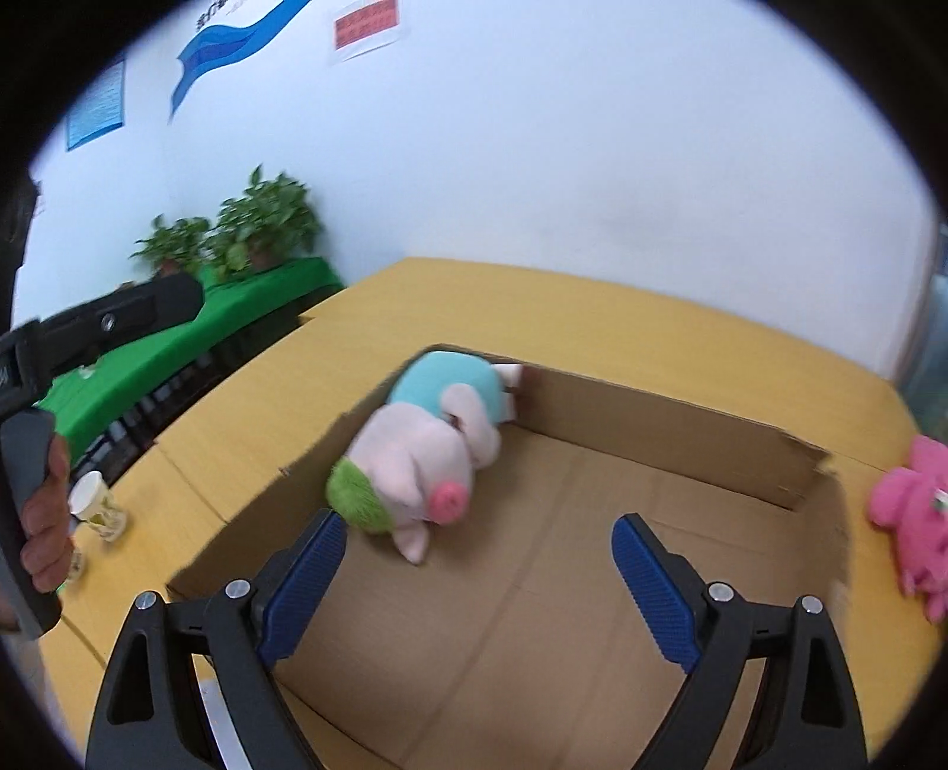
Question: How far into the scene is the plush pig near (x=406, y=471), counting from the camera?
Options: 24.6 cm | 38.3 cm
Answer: 24.6 cm

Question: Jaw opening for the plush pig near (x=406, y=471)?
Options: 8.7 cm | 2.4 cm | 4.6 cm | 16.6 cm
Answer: 8.7 cm

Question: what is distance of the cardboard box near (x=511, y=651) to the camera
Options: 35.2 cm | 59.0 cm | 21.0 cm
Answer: 21.0 cm

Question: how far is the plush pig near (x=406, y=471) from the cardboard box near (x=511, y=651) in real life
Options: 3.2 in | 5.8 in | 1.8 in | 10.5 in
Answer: 5.8 in

